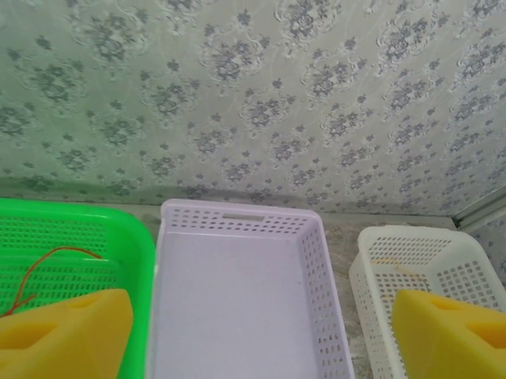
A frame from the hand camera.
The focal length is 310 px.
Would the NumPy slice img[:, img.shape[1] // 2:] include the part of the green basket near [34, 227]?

no

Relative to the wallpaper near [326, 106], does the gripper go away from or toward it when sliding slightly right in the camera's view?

toward

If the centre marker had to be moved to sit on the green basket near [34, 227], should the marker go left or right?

left

